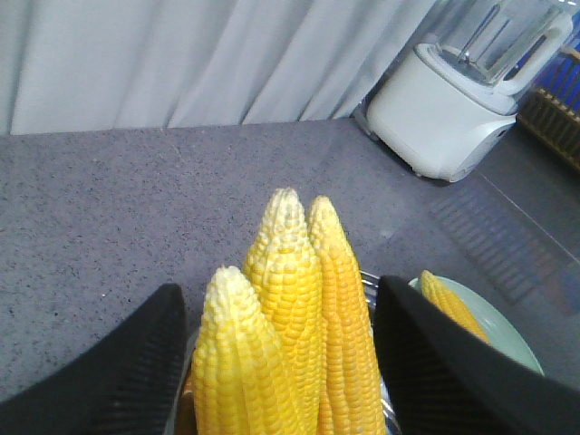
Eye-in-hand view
Fingertips: closer than 4.9 cm to the corn cob near (245, 389)? Write 1 for yes and 0 for no.
0

